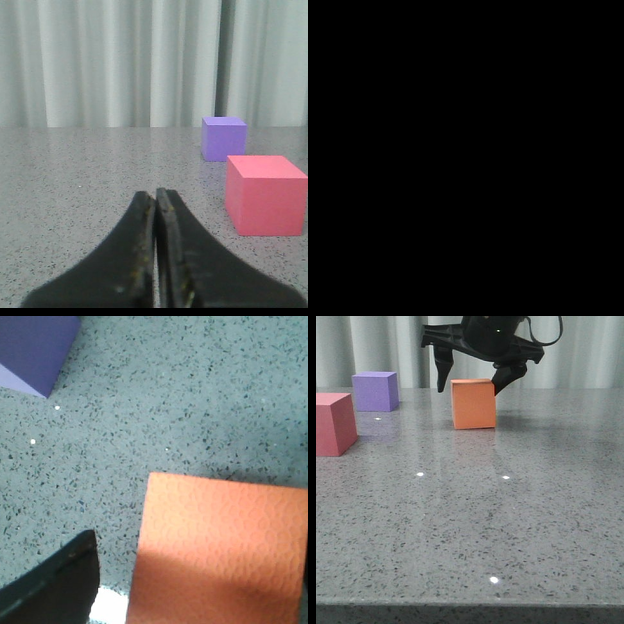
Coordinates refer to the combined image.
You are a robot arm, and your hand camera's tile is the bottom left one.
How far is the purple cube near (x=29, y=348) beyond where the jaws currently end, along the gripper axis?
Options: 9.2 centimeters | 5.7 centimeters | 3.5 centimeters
9.2 centimeters
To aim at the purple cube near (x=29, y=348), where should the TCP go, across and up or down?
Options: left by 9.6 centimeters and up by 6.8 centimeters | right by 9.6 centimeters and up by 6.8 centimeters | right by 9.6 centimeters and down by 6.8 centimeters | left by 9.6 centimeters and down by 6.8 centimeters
left by 9.6 centimeters and up by 6.8 centimeters
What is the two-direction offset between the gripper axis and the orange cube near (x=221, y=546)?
right by 0.7 centimeters and up by 0.5 centimeters
